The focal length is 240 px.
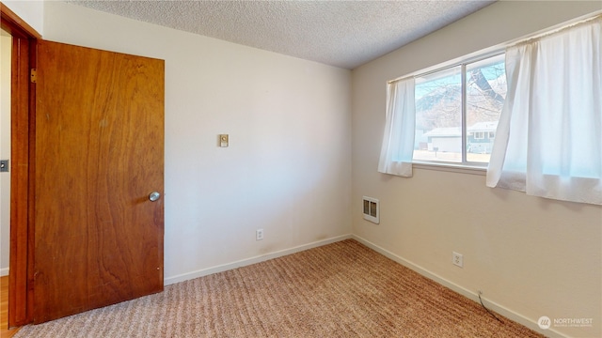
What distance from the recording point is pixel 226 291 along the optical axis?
2.18 m

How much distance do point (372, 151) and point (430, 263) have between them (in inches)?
54.7

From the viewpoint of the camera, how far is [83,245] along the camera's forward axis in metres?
1.84

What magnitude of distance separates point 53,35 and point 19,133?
2.59 ft

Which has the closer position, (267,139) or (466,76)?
(466,76)

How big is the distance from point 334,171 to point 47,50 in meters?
2.89

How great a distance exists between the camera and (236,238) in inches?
104

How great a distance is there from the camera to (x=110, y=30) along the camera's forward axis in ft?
6.60

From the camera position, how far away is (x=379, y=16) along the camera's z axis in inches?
79.4

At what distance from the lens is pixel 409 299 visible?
2.06 meters

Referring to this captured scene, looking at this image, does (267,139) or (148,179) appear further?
(267,139)

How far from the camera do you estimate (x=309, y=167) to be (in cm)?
310

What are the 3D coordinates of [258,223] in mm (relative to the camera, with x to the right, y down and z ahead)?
(-487, 626, 2760)

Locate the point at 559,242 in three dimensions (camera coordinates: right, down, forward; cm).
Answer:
(168, 48, 158)

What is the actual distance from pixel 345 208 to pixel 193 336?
90.7 inches

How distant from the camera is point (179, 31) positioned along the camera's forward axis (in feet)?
7.43

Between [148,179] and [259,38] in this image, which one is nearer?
[148,179]

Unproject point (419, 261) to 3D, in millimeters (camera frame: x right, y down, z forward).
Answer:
(1222, 952, 2490)

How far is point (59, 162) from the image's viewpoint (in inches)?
69.4

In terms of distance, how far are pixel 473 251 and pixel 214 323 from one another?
2142 mm

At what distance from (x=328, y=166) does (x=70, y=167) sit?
2.54 meters
